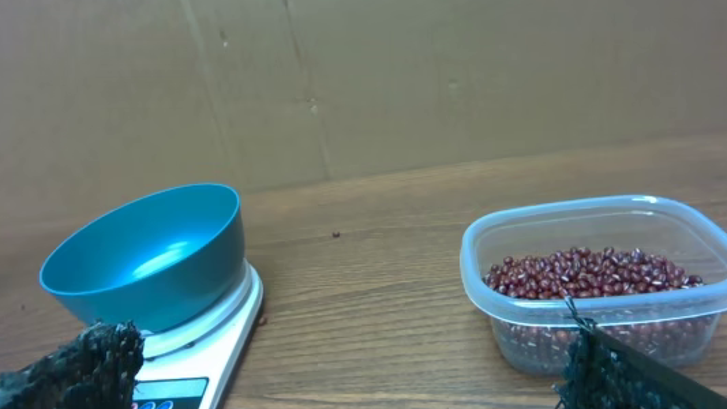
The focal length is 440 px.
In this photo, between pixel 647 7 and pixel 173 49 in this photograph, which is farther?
pixel 173 49

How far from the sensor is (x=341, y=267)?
455 millimetres

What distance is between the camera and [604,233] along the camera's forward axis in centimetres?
33.5

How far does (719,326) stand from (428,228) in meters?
0.256

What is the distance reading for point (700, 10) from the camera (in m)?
0.490

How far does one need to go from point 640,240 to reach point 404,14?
37.0cm

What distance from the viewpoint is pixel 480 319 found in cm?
35.3

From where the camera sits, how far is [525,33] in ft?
1.735

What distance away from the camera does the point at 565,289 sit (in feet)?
0.991

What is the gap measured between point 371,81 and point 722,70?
1.367 feet

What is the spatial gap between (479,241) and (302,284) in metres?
0.191

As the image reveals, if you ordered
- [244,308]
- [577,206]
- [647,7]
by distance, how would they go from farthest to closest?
[647,7] → [244,308] → [577,206]

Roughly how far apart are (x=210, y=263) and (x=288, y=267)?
138mm

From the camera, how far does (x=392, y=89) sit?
0.584 m

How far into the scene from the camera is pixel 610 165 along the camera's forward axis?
0.523m

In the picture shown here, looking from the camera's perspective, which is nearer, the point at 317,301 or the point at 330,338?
the point at 330,338

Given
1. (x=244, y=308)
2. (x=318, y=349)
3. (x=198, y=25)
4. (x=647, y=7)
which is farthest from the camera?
(x=198, y=25)

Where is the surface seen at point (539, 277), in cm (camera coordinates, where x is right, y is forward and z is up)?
(12.5, 31.6, -5.1)

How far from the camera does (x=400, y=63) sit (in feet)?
1.859

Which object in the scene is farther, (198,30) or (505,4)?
(198,30)

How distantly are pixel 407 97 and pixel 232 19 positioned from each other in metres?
0.253

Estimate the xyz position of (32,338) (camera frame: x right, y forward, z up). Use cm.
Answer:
(-34.2, 45.4, -13.9)

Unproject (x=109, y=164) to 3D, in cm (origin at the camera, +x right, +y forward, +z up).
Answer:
(-40.8, 70.1, 6.5)
